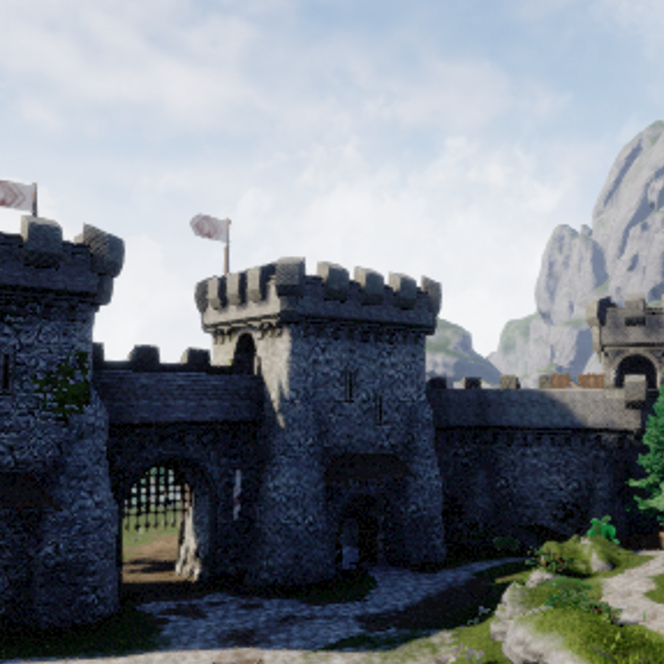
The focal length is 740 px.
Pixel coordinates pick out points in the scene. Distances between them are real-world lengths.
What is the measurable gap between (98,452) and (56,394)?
10.4 feet

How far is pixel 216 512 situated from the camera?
137 feet

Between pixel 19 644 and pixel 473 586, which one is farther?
pixel 473 586

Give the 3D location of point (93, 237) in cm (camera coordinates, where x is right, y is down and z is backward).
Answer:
(-1036, -419, -3575)

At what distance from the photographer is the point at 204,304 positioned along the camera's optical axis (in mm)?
49419

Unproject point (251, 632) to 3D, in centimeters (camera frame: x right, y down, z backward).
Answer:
(-309, 1228, -3084)

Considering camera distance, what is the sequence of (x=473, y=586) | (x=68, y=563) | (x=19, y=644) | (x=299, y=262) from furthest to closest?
(x=299, y=262) → (x=473, y=586) → (x=68, y=563) → (x=19, y=644)

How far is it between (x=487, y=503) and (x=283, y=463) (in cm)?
1592

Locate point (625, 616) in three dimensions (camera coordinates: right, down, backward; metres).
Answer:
(9.53, 9.28, -22.57)

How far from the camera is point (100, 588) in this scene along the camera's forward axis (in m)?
34.6

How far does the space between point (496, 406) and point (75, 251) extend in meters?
28.0

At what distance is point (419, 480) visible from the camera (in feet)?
147

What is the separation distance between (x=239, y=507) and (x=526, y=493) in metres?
19.4

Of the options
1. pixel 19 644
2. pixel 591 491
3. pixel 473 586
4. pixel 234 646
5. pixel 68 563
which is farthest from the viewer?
pixel 591 491

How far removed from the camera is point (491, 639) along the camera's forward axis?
2611 cm

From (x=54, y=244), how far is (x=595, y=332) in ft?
115

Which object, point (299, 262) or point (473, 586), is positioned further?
point (299, 262)

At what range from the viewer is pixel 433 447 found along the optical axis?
46158 millimetres

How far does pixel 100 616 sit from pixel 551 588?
19947mm

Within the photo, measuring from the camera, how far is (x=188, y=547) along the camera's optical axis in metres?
44.3

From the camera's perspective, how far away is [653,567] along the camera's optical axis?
99.5 feet

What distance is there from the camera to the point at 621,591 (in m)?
26.4

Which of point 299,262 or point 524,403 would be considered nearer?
point 299,262
